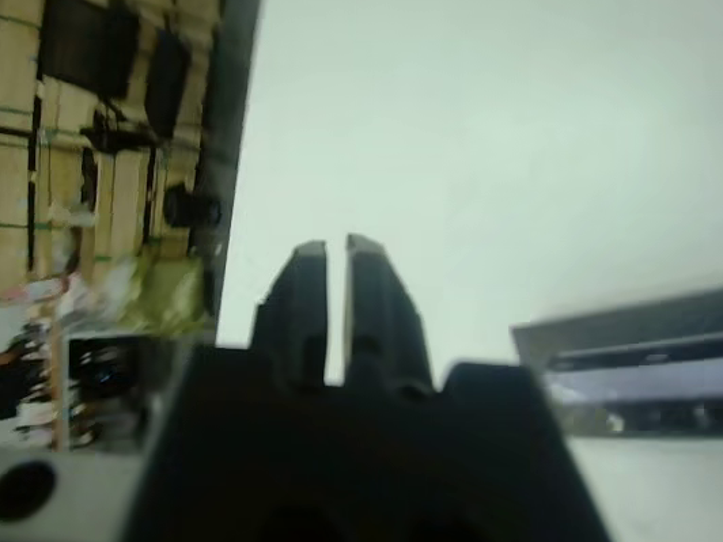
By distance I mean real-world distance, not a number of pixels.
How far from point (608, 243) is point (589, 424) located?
9.1 centimetres

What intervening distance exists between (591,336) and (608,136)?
104 millimetres

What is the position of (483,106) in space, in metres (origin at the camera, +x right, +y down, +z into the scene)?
(0.080, -0.108, 0.273)

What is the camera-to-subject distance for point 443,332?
276 mm

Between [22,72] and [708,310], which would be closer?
[708,310]

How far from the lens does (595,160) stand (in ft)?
0.721

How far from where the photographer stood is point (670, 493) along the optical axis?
183 mm

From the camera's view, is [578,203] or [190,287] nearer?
[578,203]

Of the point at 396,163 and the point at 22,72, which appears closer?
the point at 396,163

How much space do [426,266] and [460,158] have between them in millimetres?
78

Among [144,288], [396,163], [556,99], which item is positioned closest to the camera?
[556,99]

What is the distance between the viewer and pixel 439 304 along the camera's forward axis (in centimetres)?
28.1

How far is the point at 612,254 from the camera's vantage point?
0.210 m

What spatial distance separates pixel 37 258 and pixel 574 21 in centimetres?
276.2

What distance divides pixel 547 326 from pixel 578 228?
0.055 meters

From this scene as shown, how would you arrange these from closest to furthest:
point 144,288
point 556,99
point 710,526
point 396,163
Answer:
point 710,526
point 556,99
point 396,163
point 144,288

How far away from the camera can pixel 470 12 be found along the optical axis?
289mm

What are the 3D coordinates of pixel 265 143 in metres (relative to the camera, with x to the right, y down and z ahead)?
(-0.114, -0.152, 0.473)

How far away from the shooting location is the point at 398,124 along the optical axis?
326 millimetres

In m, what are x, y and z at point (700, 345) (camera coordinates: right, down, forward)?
(0.144, 0.032, 0.177)

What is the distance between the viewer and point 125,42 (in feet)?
6.245

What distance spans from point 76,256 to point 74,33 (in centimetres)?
118.0

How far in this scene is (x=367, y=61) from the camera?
360mm
